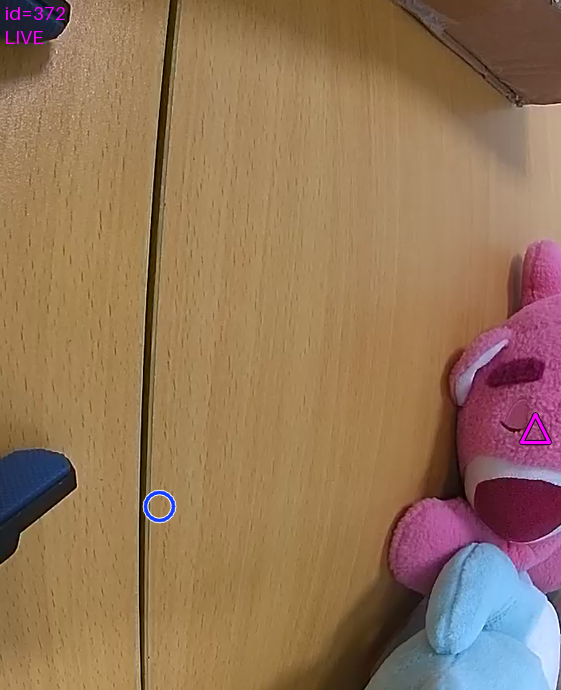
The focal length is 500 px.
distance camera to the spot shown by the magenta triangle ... 0.204 metres
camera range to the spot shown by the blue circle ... 0.137 metres
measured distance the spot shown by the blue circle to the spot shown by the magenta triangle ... 0.165 metres
